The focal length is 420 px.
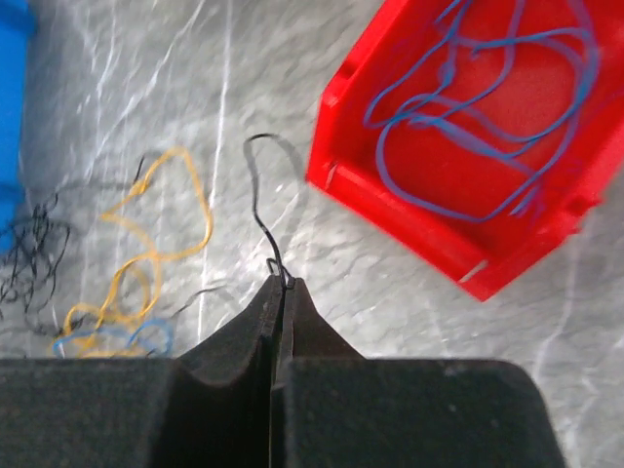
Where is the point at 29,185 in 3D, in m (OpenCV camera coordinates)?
(-0.232, -0.040, 0.339)

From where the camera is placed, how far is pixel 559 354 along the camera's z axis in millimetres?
243

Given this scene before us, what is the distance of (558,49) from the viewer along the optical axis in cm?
23.7

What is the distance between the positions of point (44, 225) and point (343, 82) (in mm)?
279

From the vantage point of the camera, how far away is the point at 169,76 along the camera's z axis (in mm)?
306

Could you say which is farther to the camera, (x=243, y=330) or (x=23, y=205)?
(x=23, y=205)

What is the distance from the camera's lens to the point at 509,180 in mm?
245

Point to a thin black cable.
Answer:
[268, 234]

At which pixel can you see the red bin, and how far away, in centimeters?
[465, 244], 21.3 centimeters

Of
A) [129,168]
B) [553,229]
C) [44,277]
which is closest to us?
[553,229]

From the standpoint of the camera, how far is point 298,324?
0.10 meters

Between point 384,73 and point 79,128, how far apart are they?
246mm

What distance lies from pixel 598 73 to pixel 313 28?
0.17 meters

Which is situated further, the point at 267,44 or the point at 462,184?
the point at 267,44

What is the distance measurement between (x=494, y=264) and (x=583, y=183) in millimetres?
53

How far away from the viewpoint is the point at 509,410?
3.1 centimetres

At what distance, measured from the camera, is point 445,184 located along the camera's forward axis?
25.4 cm

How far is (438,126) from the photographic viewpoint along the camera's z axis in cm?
25.3

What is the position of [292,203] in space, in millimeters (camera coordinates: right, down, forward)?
(-14, -20, 282)
